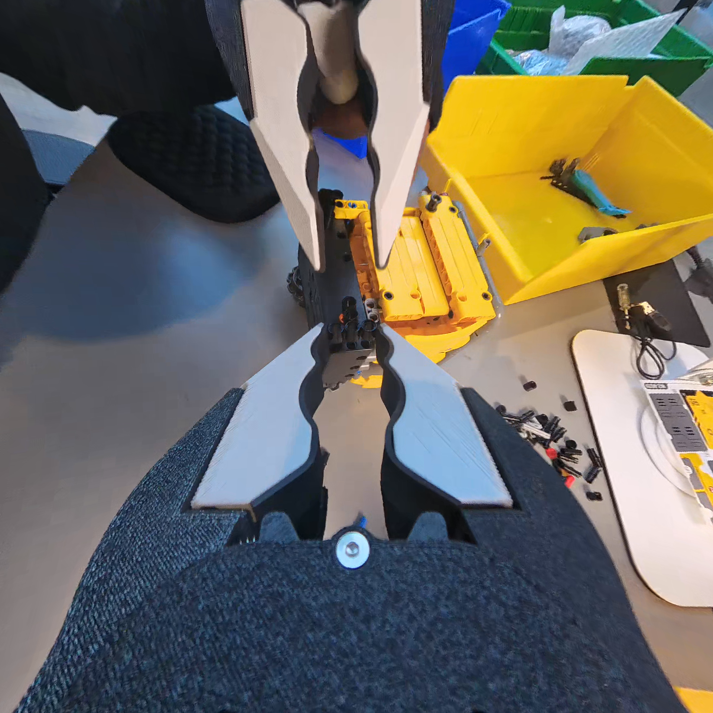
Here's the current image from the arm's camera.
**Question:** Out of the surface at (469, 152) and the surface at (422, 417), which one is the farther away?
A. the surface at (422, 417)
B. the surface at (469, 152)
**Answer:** B

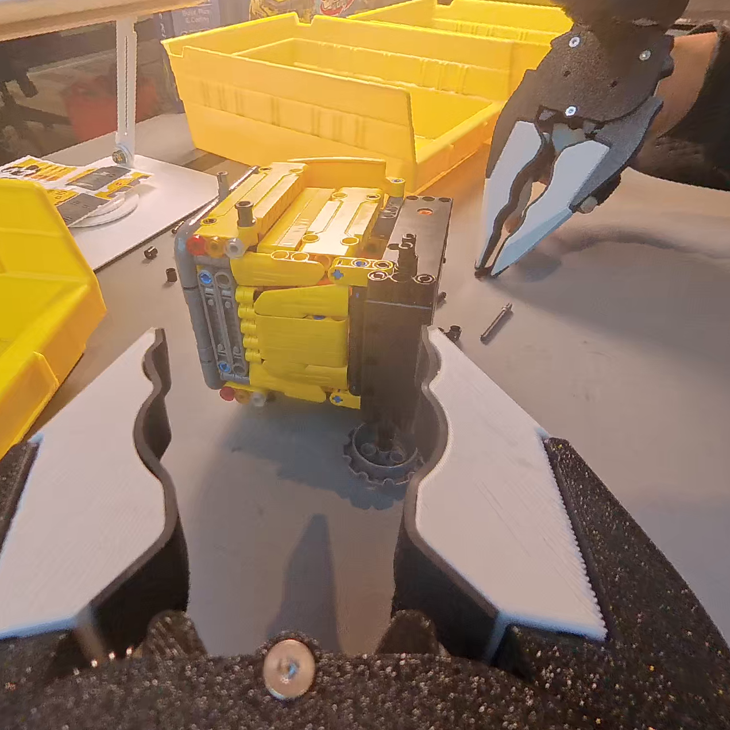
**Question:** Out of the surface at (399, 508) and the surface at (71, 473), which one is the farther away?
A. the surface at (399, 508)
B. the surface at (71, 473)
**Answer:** A

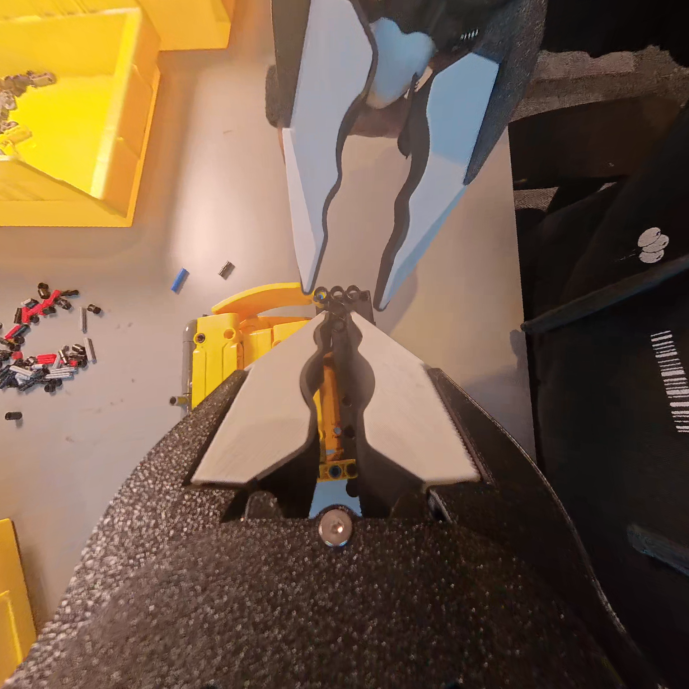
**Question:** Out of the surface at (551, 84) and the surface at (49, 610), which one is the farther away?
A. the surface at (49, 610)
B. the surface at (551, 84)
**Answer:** B

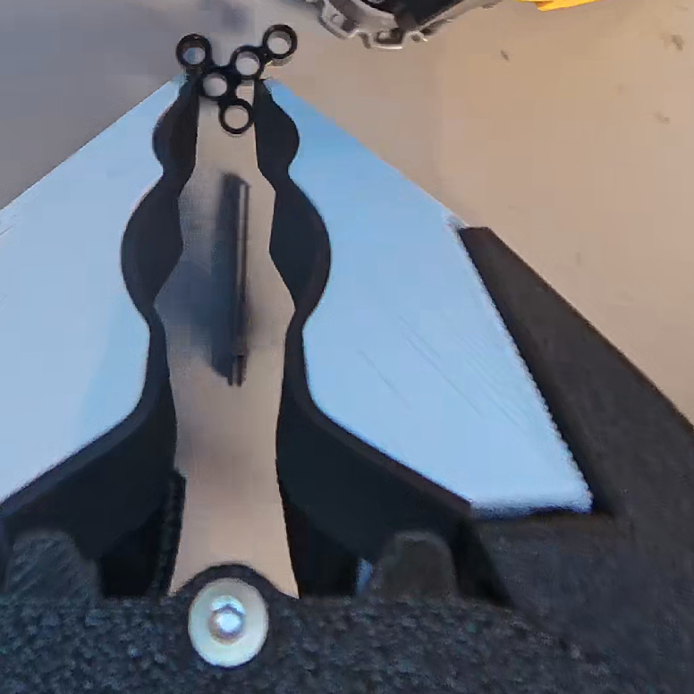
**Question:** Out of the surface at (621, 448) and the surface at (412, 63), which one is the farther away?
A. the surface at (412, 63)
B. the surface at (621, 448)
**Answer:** A

